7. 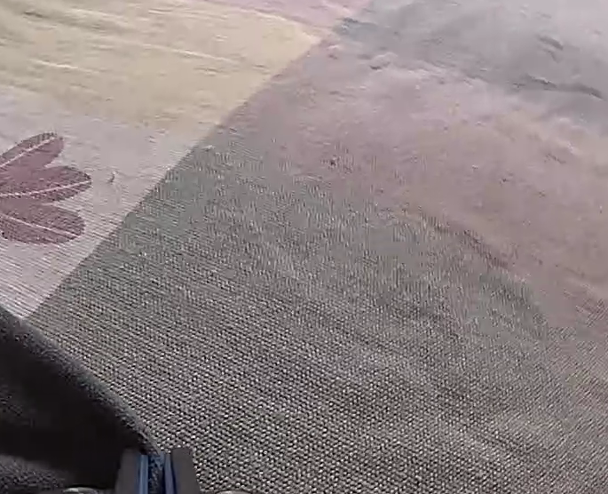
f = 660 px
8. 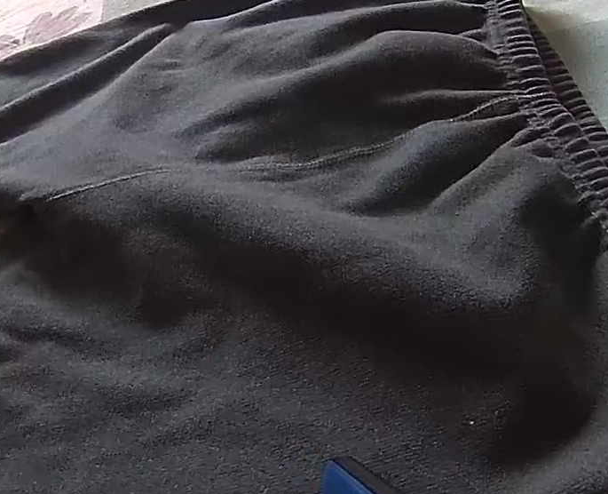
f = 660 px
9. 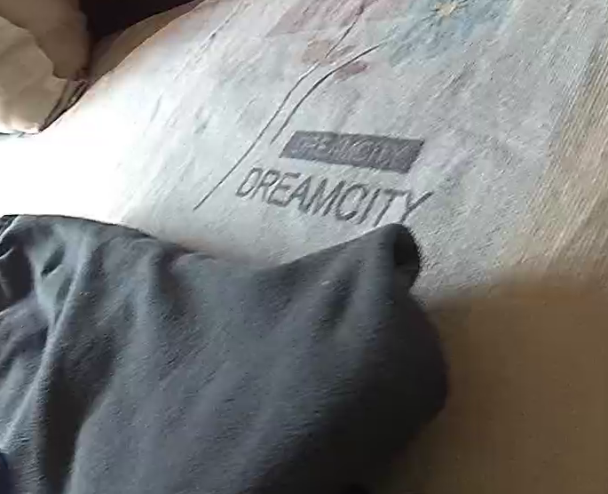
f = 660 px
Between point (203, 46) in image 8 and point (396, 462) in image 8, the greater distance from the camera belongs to point (203, 46) in image 8.
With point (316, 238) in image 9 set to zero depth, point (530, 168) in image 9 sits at -4.3 centimeters.
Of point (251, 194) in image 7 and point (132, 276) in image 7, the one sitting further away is point (251, 194) in image 7.
